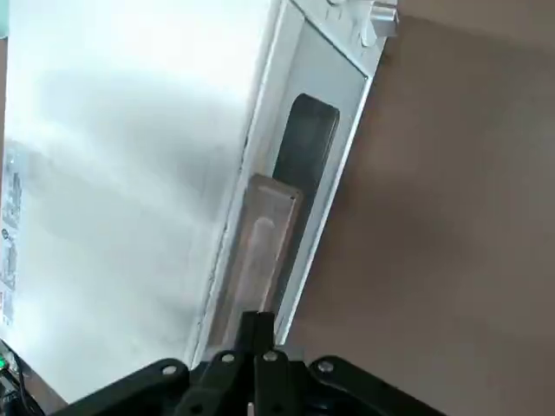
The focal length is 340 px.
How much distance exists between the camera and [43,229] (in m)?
0.24

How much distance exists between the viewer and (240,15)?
0.14m

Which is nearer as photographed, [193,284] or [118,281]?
[193,284]

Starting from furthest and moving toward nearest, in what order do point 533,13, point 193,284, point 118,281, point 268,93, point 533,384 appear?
point 533,384 > point 533,13 > point 118,281 > point 193,284 > point 268,93

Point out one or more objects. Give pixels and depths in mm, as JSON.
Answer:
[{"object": "handle", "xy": [257, 247], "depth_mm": 171}]

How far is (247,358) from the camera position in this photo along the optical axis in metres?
0.12

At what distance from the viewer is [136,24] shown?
0.17 metres

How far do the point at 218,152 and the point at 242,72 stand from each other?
0.123ft

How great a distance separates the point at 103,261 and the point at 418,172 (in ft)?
0.84

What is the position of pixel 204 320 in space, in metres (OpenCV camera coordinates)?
(-0.040, 0.060, 0.181)

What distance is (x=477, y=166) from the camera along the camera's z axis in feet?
0.89

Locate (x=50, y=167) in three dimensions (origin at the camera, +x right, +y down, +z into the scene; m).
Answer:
(-0.157, -0.029, 0.230)

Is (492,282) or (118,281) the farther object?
(492,282)

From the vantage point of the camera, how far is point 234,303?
0.18m

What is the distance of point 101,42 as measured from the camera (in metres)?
0.19

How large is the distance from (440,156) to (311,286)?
176mm

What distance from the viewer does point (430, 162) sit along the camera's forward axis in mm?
286

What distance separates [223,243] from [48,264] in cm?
16.7
